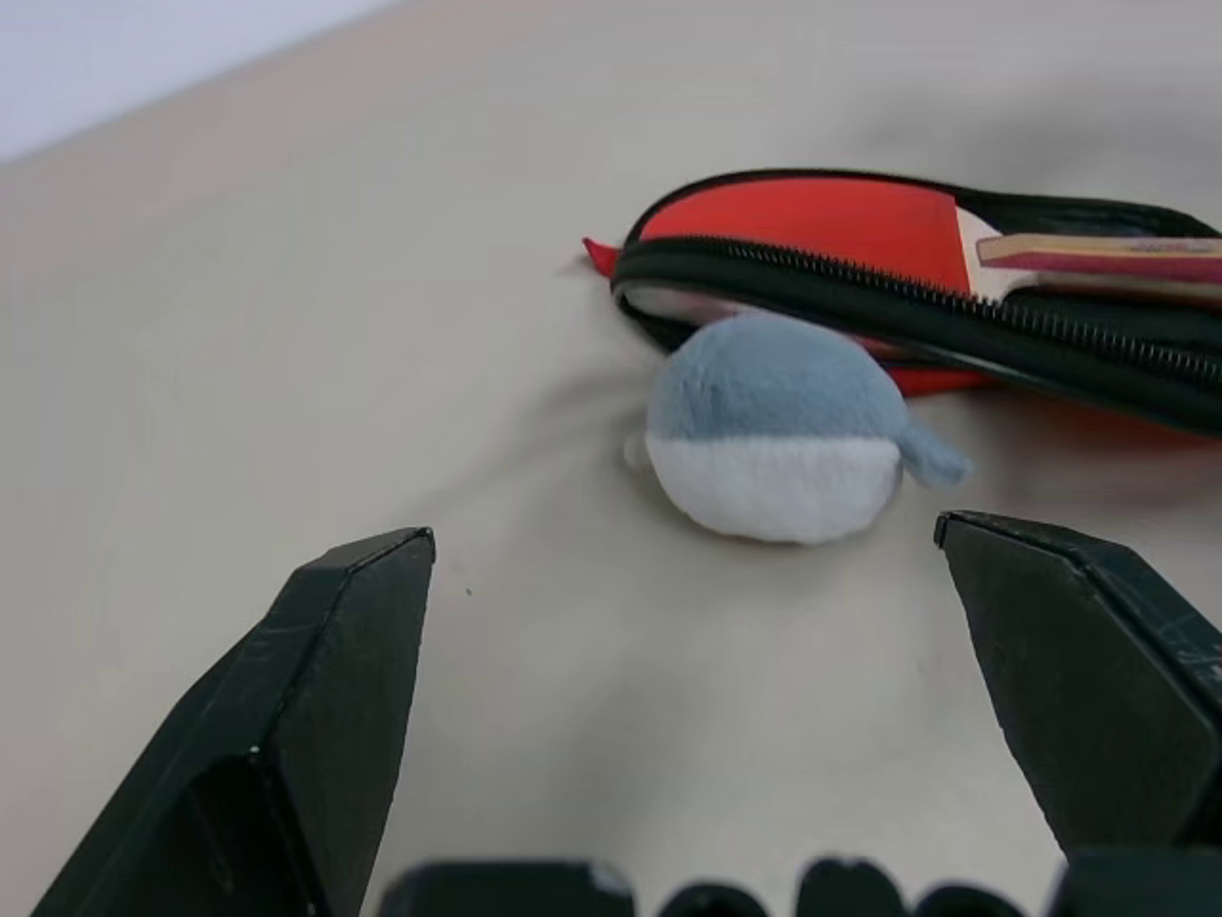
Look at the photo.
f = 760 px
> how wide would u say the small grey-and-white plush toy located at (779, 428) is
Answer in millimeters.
Best guess: 62 mm.
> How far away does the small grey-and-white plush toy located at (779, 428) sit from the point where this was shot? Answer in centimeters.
It's about 18.8 cm away.
